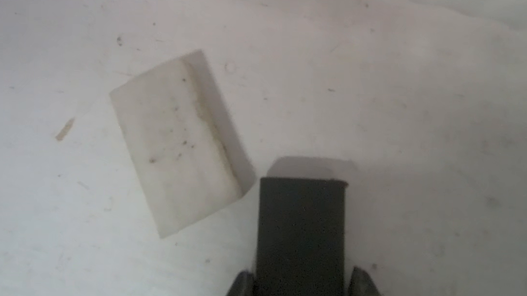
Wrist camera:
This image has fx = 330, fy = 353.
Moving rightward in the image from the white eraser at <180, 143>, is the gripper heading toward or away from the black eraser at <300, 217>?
toward
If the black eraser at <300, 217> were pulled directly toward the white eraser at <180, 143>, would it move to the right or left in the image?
left
